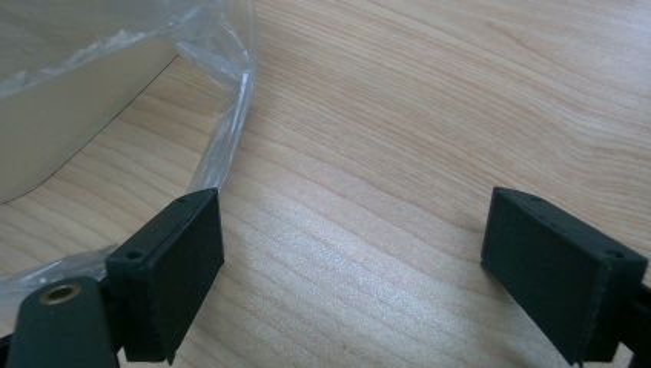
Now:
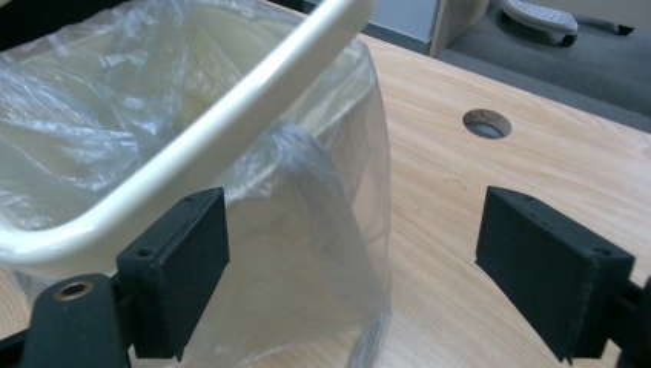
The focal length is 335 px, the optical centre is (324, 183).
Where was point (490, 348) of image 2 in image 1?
[440, 115]
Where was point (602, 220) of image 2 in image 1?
out of view
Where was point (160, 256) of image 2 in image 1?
on the gripper
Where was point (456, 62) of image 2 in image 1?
out of view
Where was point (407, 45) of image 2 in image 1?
out of view
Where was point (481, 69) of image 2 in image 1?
out of view
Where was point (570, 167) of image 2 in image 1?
out of view
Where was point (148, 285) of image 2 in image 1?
on the gripper
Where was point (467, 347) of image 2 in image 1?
[402, 119]
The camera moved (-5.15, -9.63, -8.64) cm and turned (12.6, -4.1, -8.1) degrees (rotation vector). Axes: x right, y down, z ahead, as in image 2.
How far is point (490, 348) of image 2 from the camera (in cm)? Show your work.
Match in image 1: (440, 115)
Lens distortion: small
Without the rotation = (440, 115) rotated by (-12.6, 4.1, 8.1) degrees = (469, 207)
Parallax in y = 207 − 348 = -141 px
Pixels from centre = 207 − 183 = 24 px
Depth = (focal length × move down − pixels from centre × move ahead) / parallax = (335 × (-9.63) − 24 × (-8.64)) / (-141) = (-3226.05 − (-207.36)) / (-141) = -3018.69 / (-141) = 21.4 cm
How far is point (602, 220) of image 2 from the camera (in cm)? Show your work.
Match in image 1: out of view, so can't triangulate
Estimated depth ≈ 27.1 cm
